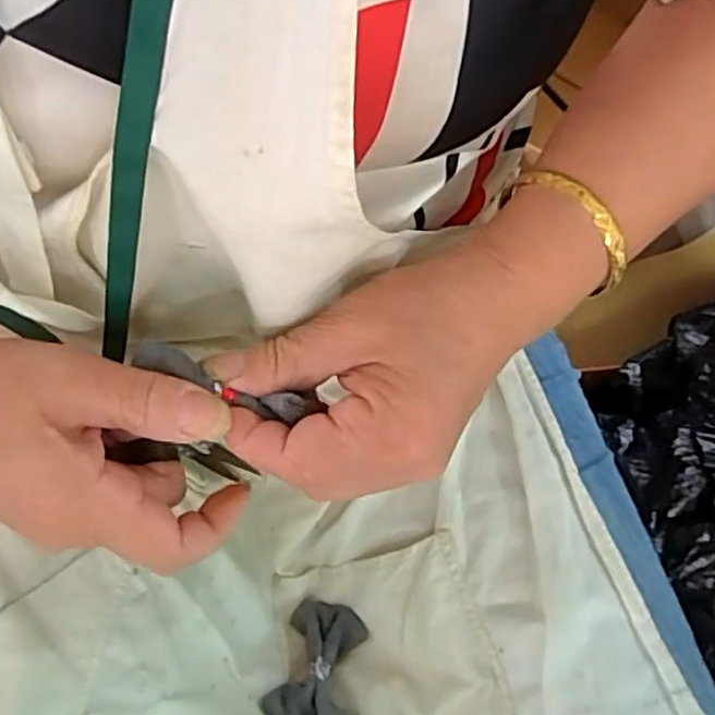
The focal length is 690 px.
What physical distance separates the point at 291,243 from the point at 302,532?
0.698 ft

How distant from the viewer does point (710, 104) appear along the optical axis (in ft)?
0.863

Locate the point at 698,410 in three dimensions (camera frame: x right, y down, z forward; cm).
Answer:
(26.8, 4.4, 55.9)

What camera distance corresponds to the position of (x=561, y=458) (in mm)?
358

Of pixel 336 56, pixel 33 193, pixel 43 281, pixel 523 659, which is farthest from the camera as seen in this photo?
pixel 523 659

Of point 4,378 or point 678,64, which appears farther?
point 678,64

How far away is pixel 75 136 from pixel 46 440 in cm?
9.8

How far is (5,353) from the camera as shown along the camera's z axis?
0.758ft

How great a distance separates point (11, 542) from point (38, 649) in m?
0.052

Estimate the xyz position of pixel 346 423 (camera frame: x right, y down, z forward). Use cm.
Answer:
(-0.4, 2.3, 23.5)

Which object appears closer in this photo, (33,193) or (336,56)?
(336,56)

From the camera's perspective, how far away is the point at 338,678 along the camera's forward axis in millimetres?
371

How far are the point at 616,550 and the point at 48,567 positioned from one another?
273 millimetres

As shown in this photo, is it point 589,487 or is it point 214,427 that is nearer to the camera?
point 214,427

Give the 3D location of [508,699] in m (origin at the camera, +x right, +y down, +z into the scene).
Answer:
(0.074, 0.168, 0.330)

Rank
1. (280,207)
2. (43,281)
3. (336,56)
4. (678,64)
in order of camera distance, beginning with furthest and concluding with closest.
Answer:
1. (678,64)
2. (43,281)
3. (280,207)
4. (336,56)

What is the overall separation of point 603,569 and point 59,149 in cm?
29.5

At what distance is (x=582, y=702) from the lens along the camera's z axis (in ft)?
1.016

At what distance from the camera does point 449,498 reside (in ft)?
1.168

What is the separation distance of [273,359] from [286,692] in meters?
0.206

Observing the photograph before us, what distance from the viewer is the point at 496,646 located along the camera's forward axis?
1.101 feet

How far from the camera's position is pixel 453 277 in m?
0.261

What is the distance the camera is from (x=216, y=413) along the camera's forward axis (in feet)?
0.814
